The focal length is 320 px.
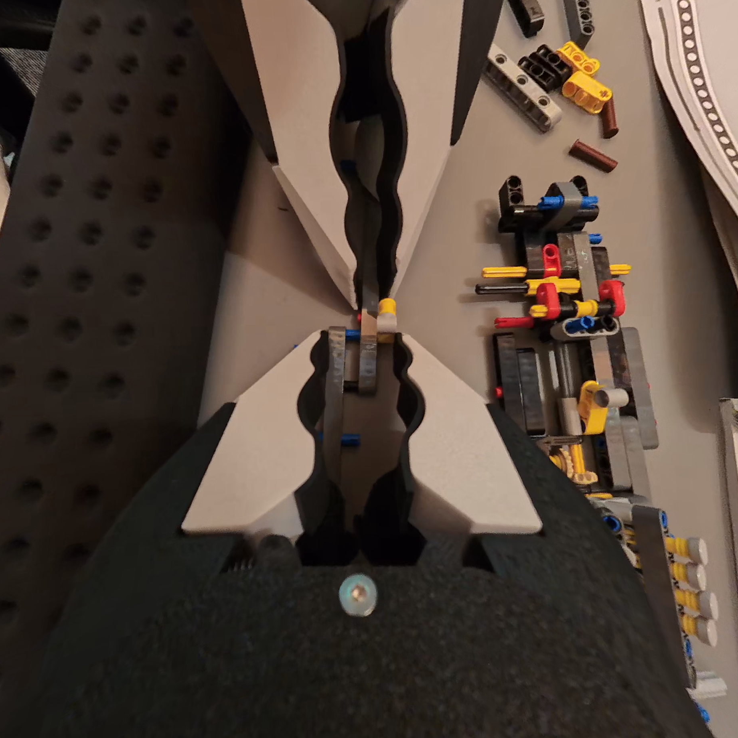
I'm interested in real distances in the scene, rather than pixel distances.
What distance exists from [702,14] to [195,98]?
0.891 feet

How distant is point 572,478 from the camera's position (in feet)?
0.446

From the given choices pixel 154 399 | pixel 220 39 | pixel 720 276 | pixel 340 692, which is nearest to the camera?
pixel 340 692

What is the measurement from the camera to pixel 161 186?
14.5 centimetres

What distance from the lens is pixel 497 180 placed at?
0.549ft

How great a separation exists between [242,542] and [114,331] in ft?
0.393

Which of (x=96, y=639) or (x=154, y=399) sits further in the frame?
(x=154, y=399)

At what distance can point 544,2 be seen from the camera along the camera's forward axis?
183mm

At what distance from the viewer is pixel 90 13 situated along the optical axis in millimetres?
157

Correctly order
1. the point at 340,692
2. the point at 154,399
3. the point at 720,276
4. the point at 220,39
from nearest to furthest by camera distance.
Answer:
the point at 340,692 → the point at 220,39 → the point at 154,399 → the point at 720,276

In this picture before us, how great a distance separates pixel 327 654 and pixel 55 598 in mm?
141

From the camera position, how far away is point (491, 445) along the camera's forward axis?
0.264 ft

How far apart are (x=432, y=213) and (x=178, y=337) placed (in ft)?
0.441

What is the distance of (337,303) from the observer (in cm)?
15.7

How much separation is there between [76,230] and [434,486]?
18.1cm

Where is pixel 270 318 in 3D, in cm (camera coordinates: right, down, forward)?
(-4.8, -2.5, 15.6)

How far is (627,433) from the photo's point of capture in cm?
14.1

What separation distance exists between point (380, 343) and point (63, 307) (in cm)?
13.6

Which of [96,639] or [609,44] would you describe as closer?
[96,639]

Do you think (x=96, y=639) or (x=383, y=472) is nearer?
(x=96, y=639)

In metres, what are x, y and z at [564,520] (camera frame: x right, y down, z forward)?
(0.039, 0.030, 0.064)

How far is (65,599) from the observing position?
118 mm

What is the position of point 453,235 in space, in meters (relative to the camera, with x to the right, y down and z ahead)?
(0.042, -0.067, 0.163)
